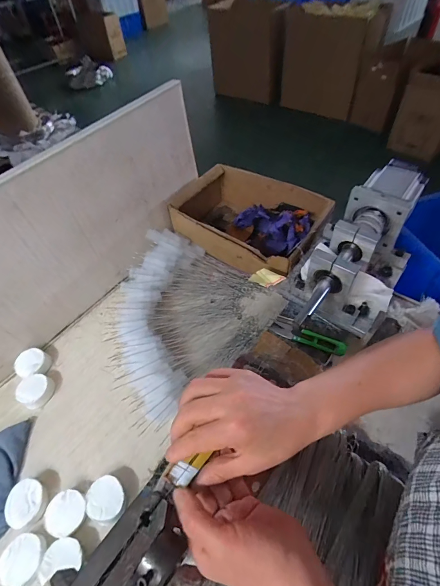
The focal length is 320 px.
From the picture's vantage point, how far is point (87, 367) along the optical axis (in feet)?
1.736

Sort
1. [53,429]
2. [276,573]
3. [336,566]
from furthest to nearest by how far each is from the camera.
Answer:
[53,429] → [336,566] → [276,573]

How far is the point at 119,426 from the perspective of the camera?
465 mm

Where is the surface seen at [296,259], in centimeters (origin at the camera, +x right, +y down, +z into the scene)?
(12.5, -5.5, 51.9)

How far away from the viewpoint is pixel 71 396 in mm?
504

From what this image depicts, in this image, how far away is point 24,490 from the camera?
40.3cm

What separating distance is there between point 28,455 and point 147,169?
0.497 metres

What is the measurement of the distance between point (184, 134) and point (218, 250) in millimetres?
237

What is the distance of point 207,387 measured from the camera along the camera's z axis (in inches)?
11.42

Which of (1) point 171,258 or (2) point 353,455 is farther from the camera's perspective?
(1) point 171,258

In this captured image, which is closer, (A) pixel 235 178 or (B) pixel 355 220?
(B) pixel 355 220

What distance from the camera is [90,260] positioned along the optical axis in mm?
569

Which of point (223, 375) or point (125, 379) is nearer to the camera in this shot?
point (223, 375)

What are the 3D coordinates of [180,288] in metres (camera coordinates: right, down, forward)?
(-0.073, -0.008, 0.588)

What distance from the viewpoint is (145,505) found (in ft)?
0.881

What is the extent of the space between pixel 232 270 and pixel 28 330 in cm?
37.0

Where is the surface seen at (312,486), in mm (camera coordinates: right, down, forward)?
(108, 224, 366)

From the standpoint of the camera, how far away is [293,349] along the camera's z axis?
18.66 inches

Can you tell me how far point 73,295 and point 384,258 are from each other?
1.773ft

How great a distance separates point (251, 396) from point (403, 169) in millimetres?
458

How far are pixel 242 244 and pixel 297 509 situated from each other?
385 millimetres

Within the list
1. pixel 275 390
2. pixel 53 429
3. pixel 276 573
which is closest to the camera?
pixel 276 573

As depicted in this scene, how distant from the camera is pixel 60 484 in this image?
422 mm
